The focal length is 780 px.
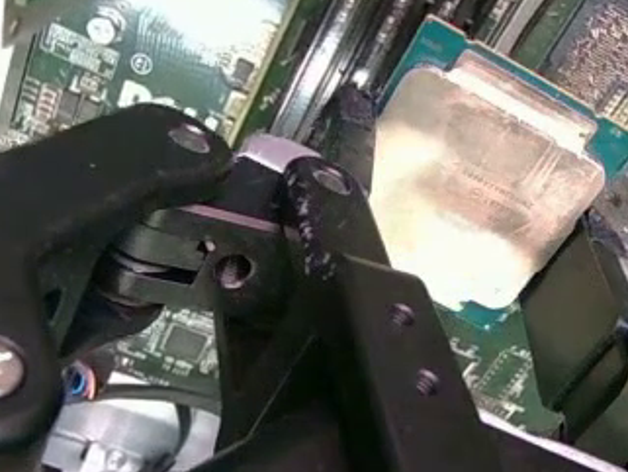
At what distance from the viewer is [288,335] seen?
0.319 ft

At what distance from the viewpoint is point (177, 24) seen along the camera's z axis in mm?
187

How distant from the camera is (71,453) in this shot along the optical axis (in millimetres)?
295

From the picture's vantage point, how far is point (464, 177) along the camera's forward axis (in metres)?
0.139

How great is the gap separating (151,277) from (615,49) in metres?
0.125

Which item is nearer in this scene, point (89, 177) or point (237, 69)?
point (89, 177)

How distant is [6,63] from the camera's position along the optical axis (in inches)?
7.43

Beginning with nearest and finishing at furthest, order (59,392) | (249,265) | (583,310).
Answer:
(59,392) < (249,265) < (583,310)

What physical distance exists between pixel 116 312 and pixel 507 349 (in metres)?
0.157

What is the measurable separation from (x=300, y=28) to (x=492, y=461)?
112 millimetres

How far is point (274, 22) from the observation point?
18.3 centimetres

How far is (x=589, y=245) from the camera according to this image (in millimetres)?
137

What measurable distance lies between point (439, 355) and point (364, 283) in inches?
0.48

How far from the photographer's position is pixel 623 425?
0.338 ft

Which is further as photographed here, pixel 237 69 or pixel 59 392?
pixel 237 69

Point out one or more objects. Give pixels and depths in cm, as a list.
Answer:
- cpu [488, 183]: 14.0 cm

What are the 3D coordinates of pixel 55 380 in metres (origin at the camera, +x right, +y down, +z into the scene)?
(-0.021, 0.012, 0.067)

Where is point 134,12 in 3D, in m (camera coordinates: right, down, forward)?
(-0.041, -0.052, 0.186)
